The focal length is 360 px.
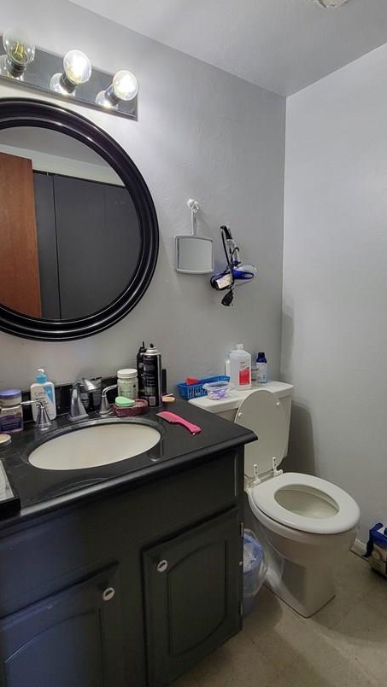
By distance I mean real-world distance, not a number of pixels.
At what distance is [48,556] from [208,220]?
1371 millimetres

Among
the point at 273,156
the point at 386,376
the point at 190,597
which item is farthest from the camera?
the point at 273,156

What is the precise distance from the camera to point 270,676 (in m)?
1.17

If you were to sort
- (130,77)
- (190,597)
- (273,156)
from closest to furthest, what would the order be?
(190,597) → (130,77) → (273,156)

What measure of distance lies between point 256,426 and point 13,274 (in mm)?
1099

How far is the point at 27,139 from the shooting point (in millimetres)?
1187

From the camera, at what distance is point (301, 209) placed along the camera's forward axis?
183 cm

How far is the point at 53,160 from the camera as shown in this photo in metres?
1.23

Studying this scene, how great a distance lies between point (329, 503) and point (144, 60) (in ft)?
6.22

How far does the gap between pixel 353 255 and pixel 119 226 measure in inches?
41.0

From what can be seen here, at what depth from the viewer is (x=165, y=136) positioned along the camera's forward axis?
1465 mm

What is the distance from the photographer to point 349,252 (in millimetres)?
1644

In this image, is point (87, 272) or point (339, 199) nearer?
point (87, 272)

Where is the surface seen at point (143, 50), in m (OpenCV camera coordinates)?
(-0.19, -1.12, 1.40)

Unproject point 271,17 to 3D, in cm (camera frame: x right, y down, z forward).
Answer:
(28, -119, 131)

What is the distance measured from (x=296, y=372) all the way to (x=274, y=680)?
1252 mm

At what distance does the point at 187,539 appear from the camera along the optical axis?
100 centimetres

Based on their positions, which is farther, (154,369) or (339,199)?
(339,199)

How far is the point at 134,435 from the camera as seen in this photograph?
1217mm

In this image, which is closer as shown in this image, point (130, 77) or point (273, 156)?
point (130, 77)

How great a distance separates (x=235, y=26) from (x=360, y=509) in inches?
83.3

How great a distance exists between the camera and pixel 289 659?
123 centimetres

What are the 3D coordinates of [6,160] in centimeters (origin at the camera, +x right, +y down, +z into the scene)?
(-58, -57, 115)
